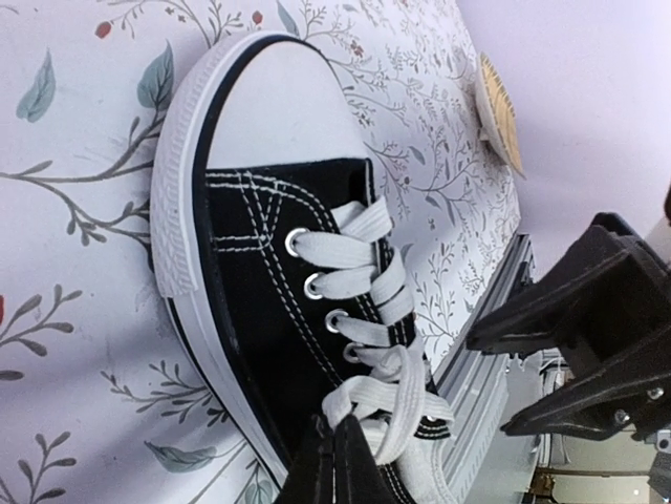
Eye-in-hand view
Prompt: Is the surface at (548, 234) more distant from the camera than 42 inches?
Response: No.

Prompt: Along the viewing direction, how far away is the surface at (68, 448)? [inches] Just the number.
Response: 2.9

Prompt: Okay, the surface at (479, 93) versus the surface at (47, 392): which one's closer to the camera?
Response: surface at (47, 392)

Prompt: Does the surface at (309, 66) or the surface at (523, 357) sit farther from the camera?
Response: surface at (523, 357)

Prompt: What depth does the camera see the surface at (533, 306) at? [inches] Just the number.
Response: 4.6

